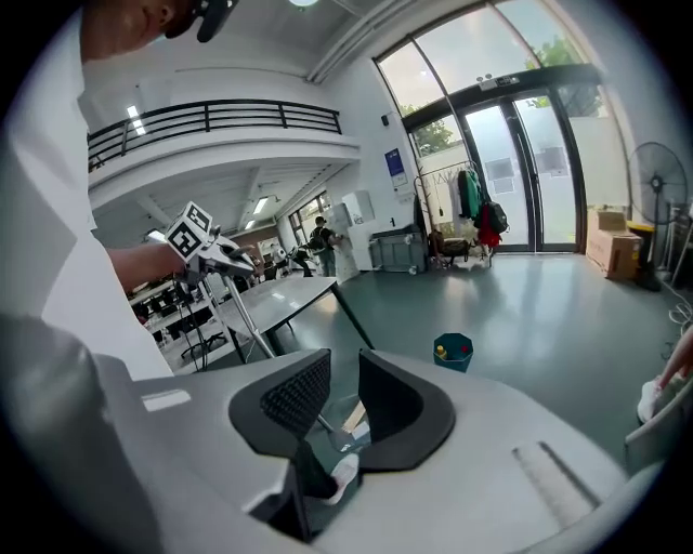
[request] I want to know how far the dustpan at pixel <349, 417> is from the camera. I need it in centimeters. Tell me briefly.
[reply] From the lens, the dustpan at pixel <349, 417> is about 79.1 centimeters away.
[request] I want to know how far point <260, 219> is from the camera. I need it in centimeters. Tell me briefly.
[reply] From the lens, point <260, 219> is about 455.8 centimeters away.
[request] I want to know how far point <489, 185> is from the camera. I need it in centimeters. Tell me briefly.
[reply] From the lens, point <489, 185> is about 181.8 centimeters away.
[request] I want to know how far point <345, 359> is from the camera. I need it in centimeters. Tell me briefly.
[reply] From the lens, point <345, 359> is about 127.8 centimeters away.
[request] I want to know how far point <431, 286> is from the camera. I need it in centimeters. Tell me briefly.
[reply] From the lens, point <431, 286> is about 199.3 centimeters away.
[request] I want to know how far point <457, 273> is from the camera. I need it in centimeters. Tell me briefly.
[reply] From the lens, point <457, 273> is about 207.2 centimeters away.
